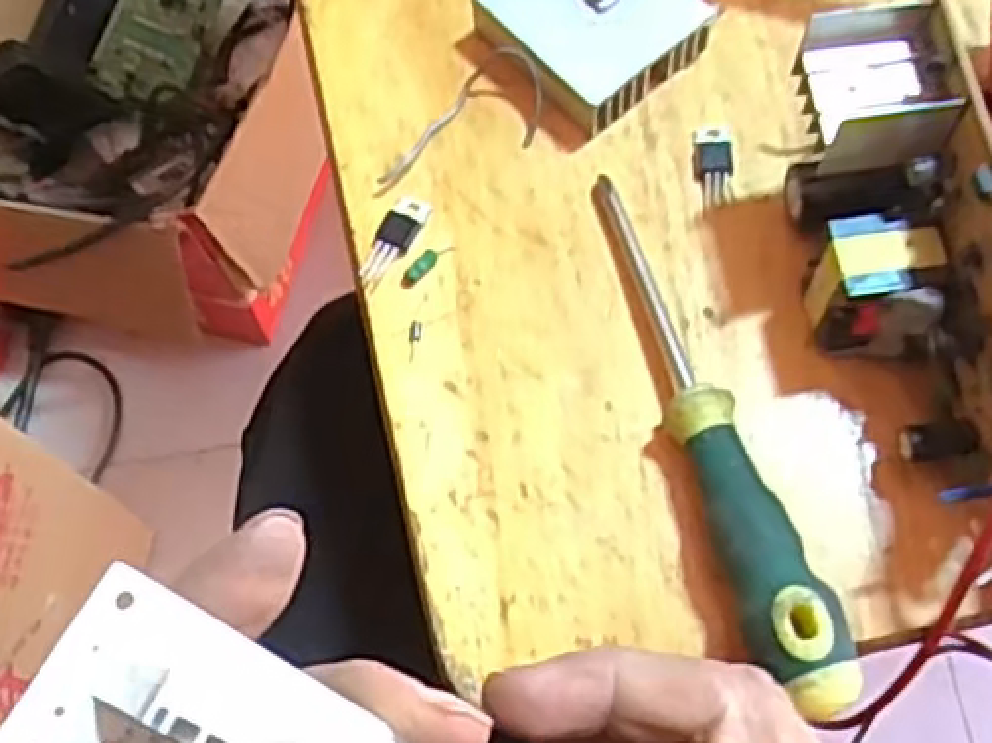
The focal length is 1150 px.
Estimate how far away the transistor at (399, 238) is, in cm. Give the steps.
Opposite edges: (416, 199), (366, 290)
Real size parallel to the image plane ≈ 2.9 cm
Apparent size = √((416 - 366)² + (290 - 199)²) = 104 px
Distance = focal length · real size / apparent size = 1150 · 2.9 / 104 = 32.1 cm
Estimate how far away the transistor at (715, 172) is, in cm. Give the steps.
Opposite edges: (711, 128), (714, 205)
Real size parallel to the image plane ≈ 2.2 cm
Apparent size = √((714 - 711)² + (205 - 128)²) = 77 px
Distance = focal length · real size / apparent size = 1150 · 2.2 / 77 = 32.9 cm
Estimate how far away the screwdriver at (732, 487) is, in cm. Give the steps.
Opposite edges: (594, 188), (852, 708)
Real size parallel to the image plane ≈ 14.6 cm
Apparent size = √((852 - 594)² + (708 - 188)²) = 580 px
Distance = focal length · real size / apparent size = 1150 · 14.6 / 580 = 28.9 cm
